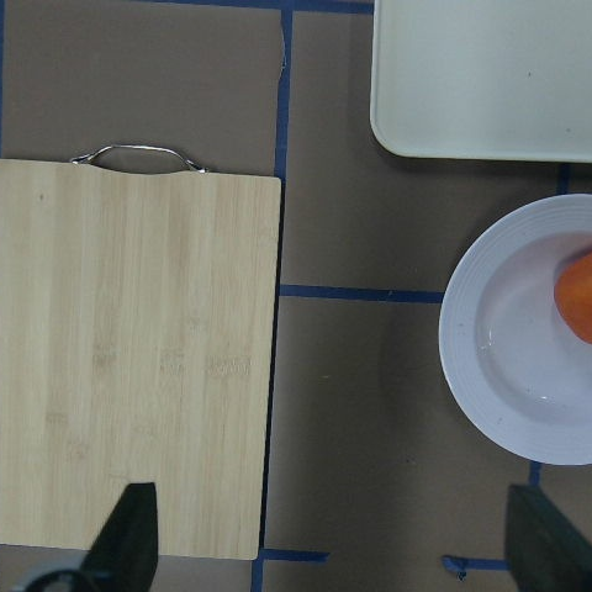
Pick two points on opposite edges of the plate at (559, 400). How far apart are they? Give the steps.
Actual size ≈ 22.0 cm
Edge pixels: (556, 196), (556, 463)
Size in pixels = 463 − 196 = 267 px
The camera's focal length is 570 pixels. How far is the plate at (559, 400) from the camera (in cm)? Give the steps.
Depth = focal length × actual size / size in pixels = 570 × 22.0 / 267 = 47.0 cm
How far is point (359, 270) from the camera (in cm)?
49.3
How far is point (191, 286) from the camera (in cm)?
48.8
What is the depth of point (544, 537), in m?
0.126
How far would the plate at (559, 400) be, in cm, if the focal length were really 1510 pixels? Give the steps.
Depth = focal length × actual size / size in pixels = 1510 × 22.0 / 267 = 124.4 cm
